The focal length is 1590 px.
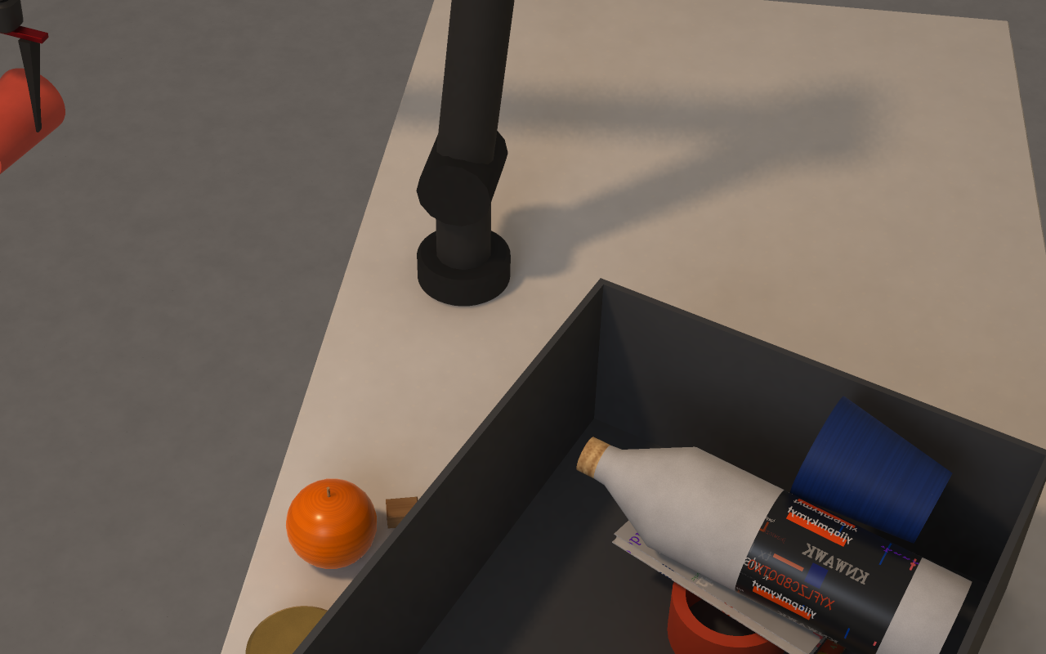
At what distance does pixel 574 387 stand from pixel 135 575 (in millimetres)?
1281

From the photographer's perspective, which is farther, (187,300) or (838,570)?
(187,300)

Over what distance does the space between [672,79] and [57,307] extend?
1456mm

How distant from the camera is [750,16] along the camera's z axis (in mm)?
2002

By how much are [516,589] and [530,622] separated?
36mm

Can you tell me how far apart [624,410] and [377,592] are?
1.214 ft

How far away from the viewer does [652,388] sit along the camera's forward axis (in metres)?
1.42

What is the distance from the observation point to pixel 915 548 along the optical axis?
1.37m

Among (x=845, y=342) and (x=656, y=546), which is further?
(x=845, y=342)

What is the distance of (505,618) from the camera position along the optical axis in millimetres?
1318

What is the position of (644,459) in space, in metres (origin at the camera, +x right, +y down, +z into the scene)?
(0.095, 0.104, 1.252)

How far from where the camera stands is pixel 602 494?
1.42 metres

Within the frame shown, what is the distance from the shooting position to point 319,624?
1107 millimetres

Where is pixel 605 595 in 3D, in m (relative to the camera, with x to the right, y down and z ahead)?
(0.070, 0.225, 1.337)

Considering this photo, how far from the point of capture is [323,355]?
1545 millimetres

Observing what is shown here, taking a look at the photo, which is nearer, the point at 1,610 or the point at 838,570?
the point at 838,570

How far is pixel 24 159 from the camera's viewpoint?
321.6 centimetres

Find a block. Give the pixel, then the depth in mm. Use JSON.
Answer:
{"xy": [398, 509], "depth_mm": 1384}
